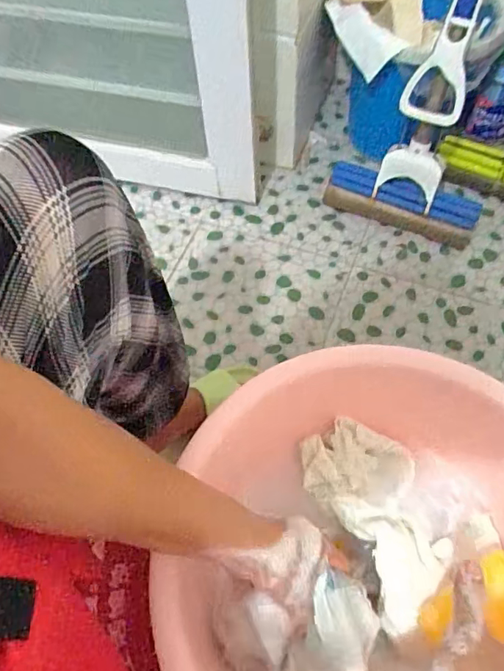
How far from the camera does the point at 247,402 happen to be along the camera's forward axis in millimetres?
519

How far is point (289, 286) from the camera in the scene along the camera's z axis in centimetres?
93.7

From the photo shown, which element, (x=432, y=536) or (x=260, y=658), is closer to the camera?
(x=260, y=658)

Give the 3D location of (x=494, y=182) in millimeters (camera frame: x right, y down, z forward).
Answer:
(447, -283, 976)

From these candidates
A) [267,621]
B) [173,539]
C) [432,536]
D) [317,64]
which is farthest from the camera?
[317,64]

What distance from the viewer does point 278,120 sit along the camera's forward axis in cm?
99.4

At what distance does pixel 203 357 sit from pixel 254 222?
12.01 inches

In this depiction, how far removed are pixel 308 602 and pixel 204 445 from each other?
0.557ft

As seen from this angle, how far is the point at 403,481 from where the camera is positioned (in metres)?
0.57

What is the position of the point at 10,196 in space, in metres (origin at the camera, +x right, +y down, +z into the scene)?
(-0.161, -0.093, 0.351)

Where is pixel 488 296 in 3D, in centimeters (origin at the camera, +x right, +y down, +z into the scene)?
(40.6, -6.6, 90.8)

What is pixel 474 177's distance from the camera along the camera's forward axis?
38.91 inches

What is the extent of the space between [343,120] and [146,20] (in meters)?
0.49

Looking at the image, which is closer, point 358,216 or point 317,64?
point 358,216

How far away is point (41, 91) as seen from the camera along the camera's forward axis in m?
0.94

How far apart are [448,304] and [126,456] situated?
2.343 feet

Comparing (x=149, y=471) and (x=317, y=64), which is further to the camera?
(x=317, y=64)

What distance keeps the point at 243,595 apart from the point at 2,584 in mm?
199

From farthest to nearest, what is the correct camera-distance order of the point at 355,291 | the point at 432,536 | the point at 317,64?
the point at 317,64 → the point at 355,291 → the point at 432,536

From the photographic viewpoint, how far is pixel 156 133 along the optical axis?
963 millimetres

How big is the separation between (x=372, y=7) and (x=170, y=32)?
35.2cm

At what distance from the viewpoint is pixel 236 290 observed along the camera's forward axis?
937 mm

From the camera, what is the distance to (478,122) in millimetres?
1037
